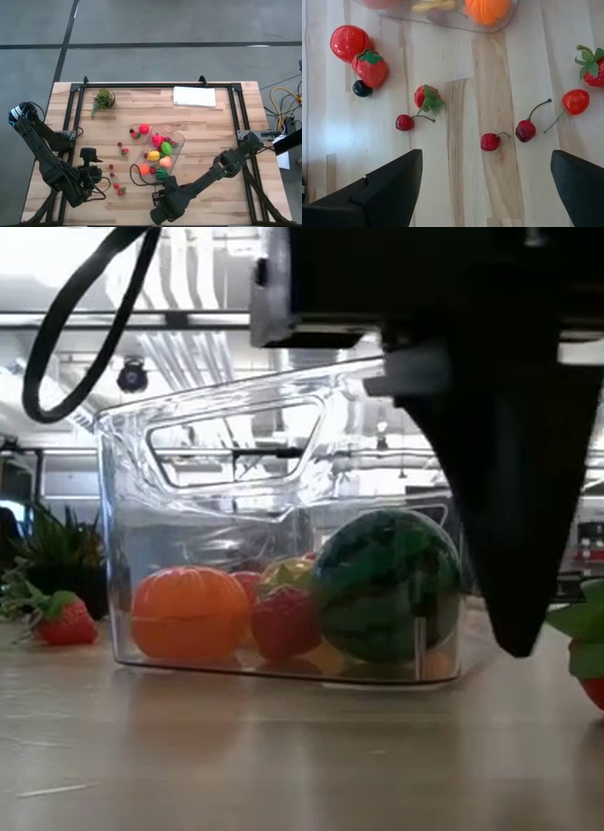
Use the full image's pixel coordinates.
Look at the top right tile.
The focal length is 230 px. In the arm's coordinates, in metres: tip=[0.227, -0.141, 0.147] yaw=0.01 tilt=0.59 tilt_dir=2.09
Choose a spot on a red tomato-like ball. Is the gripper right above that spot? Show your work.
Red tomato-like ball: at (348, 42)
Where the gripper would land: (518, 157)
Gap right in the image ~ -0.223 m
Gap up in the image ~ 0.157 m
Image right, in the arm's axes = (cos(yaw), sin(yaw)) = (cos(0.01), sin(0.01)) = (1.000, 0.010)
Image up, in the arm's axes = (-sin(yaw), cos(yaw)) = (-0.010, 1.000)
Move = gap right * image right + gap up * image up = -0.223 * (1.000, 0.010) + 0.157 * (-0.010, 1.000) = (-0.225, 0.155) m
New position = tip + move = (0.227, -0.141) + (-0.225, 0.155) = (0.002, 0.014) m
Length of the move = sqrt((-0.225)**2 + 0.155**2) = 0.273 m
Lined up (within 0.02 m)? 0.273 >= 0.02, so no
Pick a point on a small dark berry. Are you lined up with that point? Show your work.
Small dark berry: at (362, 88)
Where the gripper would land: (518, 157)
Gap right in the image ~ -0.213 m
Gap up in the image ~ 0.096 m
Image right, in the arm's axes = (cos(yaw), sin(yaw)) = (cos(0.01), sin(0.01)) = (1.000, 0.010)
Image up, in the arm's axes = (-sin(yaw), cos(yaw)) = (-0.010, 1.000)
Move = gap right * image right + gap up * image up = -0.213 * (1.000, 0.010) + 0.096 * (-0.010, 1.000) = (-0.214, 0.094) m
New position = tip + move = (0.227, -0.141) + (-0.214, 0.094) = (0.013, -0.047) m
Length of the move = sqrt((-0.214)**2 + 0.094**2) = 0.234 m
Lined up (within 0.02 m)? 0.234 >= 0.02, so no
